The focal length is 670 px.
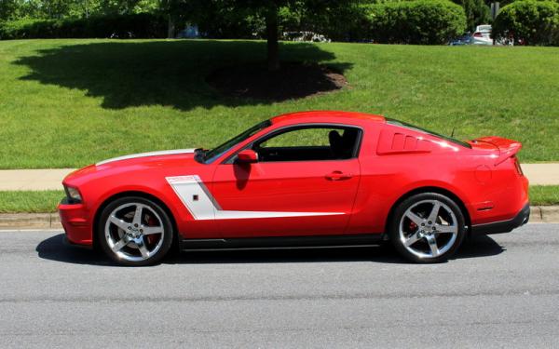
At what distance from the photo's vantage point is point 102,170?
21.9 feet

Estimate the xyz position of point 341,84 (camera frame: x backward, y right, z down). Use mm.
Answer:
(-17000, 1582, -2307)

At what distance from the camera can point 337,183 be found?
6.43 meters

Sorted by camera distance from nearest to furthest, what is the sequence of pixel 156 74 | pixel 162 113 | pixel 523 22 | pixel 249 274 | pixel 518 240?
pixel 249 274, pixel 518 240, pixel 162 113, pixel 156 74, pixel 523 22

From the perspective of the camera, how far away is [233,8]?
15586mm

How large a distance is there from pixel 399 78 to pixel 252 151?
11720mm

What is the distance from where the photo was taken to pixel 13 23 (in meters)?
33.8

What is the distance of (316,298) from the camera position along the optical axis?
18.5ft

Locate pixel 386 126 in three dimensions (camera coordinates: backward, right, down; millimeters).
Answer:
(-6680, 1070, -486)

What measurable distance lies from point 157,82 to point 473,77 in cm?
828

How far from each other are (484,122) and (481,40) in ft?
88.4

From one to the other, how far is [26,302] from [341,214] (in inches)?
116

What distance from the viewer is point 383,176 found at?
643 cm

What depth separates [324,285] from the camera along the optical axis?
19.7ft

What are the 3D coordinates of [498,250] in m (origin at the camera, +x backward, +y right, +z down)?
(-7.22, 2.38, 0.83)

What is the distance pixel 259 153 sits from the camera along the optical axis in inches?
283

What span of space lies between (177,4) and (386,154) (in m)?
10.9

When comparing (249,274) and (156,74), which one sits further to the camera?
(156,74)

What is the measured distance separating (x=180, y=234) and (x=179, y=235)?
25 mm

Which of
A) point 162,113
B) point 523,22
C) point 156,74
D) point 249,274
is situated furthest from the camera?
point 523,22

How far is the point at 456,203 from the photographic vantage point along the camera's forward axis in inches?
257

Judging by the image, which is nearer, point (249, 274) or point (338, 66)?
point (249, 274)

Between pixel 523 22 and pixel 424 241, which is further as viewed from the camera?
pixel 523 22
